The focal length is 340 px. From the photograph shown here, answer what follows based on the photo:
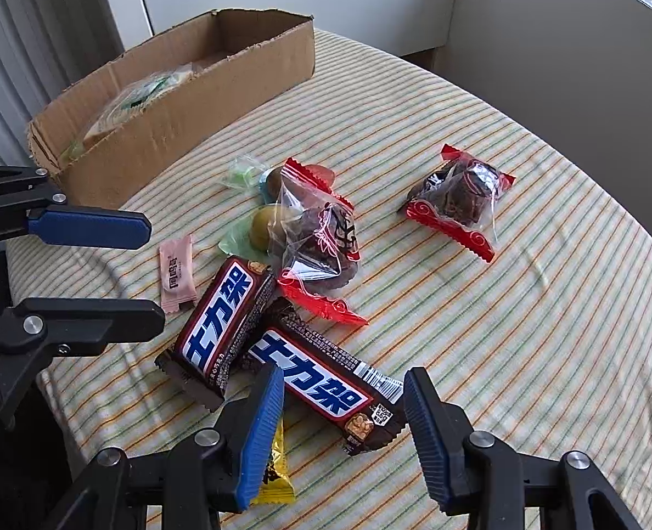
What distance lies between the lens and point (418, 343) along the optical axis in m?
0.163

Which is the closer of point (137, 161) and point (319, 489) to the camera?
point (319, 489)

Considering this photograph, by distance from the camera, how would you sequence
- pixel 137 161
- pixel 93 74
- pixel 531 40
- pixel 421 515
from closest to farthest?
1. pixel 421 515
2. pixel 137 161
3. pixel 93 74
4. pixel 531 40

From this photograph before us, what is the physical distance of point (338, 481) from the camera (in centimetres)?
12.8

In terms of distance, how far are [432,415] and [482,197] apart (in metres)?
0.132

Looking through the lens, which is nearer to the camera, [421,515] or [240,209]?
[421,515]

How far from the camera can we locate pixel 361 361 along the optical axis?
0.141 metres

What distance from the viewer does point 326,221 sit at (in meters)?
0.160

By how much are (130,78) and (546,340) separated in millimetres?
441

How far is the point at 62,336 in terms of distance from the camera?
0.081 m

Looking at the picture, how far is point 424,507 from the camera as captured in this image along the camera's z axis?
11.9 centimetres

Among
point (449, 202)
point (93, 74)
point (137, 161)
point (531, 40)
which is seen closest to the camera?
point (449, 202)

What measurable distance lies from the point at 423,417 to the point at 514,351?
0.332 feet

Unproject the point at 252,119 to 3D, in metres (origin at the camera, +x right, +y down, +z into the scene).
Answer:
(-0.063, -0.124, 0.265)

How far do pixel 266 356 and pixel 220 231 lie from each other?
0.305ft

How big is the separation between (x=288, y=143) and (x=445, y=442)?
0.227 metres

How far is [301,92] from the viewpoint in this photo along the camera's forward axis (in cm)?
28.6

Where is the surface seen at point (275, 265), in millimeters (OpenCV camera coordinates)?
(-27, 0, 177)

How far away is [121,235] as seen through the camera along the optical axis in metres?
0.131

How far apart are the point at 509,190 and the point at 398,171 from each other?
0.083 metres

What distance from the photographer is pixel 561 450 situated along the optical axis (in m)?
0.125

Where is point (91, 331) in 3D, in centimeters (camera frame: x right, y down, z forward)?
(-7.6, 2.0, 8.9)

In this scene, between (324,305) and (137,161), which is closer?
(324,305)
